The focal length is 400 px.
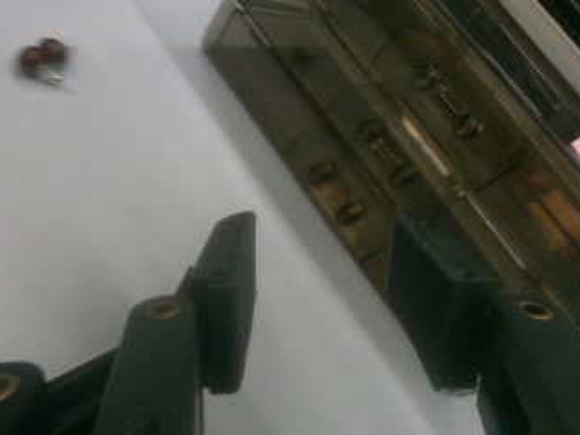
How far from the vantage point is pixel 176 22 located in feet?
0.762

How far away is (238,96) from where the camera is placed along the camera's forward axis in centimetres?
22.4

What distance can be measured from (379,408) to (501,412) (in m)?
0.119

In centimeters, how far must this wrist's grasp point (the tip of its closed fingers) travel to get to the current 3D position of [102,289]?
7.5

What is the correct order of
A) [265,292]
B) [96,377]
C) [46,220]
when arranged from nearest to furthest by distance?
[96,377], [46,220], [265,292]

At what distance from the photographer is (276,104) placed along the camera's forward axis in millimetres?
210

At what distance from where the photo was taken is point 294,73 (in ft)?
0.647

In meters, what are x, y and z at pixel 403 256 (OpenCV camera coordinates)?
(0.027, 0.009, 0.093)

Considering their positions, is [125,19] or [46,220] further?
[125,19]

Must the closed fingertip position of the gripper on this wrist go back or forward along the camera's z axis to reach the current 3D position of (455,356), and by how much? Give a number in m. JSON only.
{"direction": "back", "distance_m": 0.038}

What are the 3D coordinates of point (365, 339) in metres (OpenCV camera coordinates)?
(0.036, 0.059, 0.189)

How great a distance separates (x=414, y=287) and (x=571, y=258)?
0.106 meters

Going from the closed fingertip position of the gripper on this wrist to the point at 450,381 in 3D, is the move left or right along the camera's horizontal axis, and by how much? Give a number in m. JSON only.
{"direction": "right", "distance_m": 0.023}

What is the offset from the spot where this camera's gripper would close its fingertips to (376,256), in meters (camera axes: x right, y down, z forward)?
(0.036, 0.013, 0.090)

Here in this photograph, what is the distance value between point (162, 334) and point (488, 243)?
15.0cm

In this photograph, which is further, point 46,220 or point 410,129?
point 410,129

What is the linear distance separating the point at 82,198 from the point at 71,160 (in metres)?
0.017

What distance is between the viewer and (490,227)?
0.542 feet

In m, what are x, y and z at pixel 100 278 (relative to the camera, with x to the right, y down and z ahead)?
(-0.064, 0.021, 0.132)

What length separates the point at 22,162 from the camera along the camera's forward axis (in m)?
0.137

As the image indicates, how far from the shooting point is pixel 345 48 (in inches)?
6.99

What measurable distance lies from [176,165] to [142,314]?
12.1 cm

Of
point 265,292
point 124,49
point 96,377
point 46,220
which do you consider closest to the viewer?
point 96,377

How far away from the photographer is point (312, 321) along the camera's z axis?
17.6cm

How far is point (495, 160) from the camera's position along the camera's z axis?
0.154 meters

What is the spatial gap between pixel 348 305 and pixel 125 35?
17.8cm
